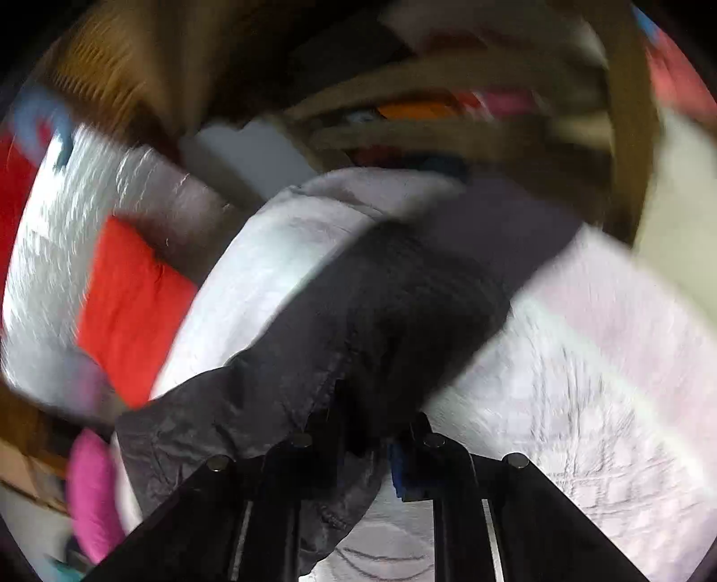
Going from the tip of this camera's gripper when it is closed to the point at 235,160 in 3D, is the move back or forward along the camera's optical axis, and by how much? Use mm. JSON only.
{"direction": "forward", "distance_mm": 452}

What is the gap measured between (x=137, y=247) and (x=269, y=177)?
0.41m

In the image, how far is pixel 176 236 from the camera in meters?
0.56

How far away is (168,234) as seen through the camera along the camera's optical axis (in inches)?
21.53

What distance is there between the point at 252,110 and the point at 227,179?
196 millimetres

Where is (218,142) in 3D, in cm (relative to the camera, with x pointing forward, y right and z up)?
(52.1, -36.4, 43.1)

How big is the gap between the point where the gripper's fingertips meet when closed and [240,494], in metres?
0.08

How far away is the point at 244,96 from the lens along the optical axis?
0.45 metres

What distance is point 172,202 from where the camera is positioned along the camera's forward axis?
1.700 ft

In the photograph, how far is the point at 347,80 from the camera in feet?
1.10

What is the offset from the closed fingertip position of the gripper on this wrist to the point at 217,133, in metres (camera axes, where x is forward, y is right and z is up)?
(0.375, -0.367, 0.486)

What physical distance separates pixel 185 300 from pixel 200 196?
1.058ft

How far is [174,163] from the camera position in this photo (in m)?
0.47

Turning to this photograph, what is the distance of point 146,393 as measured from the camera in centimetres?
39.0

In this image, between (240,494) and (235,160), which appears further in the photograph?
(235,160)

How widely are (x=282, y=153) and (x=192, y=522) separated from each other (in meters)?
0.81

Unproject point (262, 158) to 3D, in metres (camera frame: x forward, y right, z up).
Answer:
(0.623, -0.274, 0.421)

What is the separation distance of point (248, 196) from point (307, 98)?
0.33 metres

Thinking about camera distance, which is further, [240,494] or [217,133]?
[217,133]

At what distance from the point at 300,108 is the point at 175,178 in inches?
13.46

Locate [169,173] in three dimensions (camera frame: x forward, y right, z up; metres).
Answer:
(0.476, -0.469, 0.339)

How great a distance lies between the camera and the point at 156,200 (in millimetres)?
489

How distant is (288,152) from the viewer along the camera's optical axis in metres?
0.66
